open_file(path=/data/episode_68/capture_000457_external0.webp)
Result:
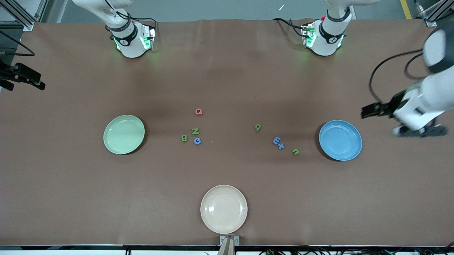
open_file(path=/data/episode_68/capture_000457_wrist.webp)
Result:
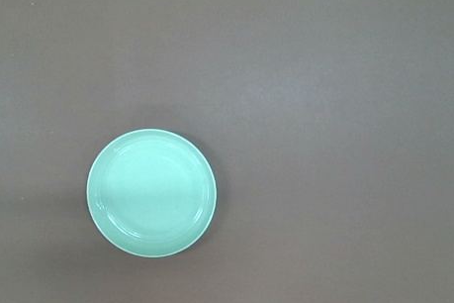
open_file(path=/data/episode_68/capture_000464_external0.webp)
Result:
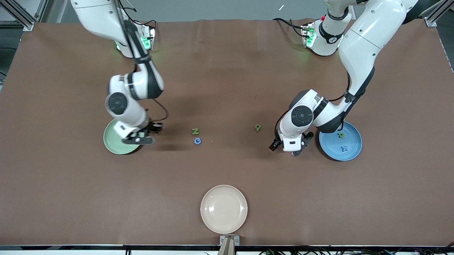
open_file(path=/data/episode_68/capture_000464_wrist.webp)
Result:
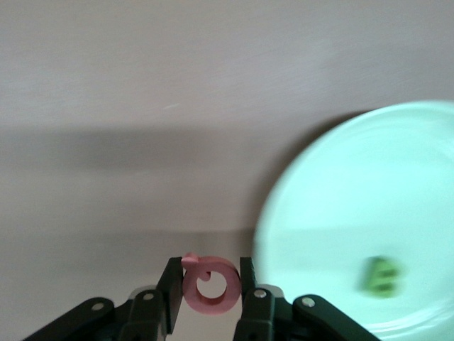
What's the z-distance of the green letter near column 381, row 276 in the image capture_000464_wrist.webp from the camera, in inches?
~8.2 inches

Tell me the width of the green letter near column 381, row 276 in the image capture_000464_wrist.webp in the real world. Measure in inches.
~0.9 inches

